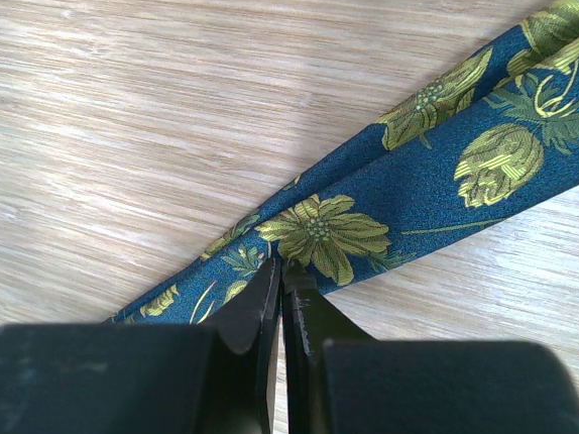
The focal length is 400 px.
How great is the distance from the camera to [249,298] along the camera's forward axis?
0.10 meters

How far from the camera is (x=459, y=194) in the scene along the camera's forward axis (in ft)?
0.38

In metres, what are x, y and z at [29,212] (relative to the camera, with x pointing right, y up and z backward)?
(-0.126, 0.002, -0.189)

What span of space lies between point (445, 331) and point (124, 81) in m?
0.15

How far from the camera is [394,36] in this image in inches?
4.76

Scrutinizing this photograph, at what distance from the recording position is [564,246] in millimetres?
124

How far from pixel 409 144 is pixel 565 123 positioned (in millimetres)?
39

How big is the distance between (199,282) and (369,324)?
0.07 m

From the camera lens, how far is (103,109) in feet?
0.52

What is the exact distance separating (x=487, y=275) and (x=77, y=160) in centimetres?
17.0

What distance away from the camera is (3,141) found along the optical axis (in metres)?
0.18

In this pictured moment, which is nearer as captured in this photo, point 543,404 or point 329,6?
point 543,404

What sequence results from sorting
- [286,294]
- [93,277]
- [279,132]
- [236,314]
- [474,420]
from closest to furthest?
[474,420] < [236,314] < [286,294] < [279,132] < [93,277]

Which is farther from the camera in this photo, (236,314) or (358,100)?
(358,100)

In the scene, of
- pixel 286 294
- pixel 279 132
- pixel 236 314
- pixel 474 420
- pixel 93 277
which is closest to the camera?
pixel 474 420

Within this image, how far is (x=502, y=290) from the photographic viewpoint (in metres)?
0.13

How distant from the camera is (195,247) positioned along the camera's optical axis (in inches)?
6.53

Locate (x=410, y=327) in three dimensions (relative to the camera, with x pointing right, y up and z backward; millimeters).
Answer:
(45, -41, -147)

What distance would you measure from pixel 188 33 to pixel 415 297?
125 mm

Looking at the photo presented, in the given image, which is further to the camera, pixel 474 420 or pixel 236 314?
pixel 236 314

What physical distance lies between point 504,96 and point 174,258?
0.14 meters

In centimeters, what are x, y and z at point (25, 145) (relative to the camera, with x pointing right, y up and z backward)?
(-12.0, 3.2, -17.7)

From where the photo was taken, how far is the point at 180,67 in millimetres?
144
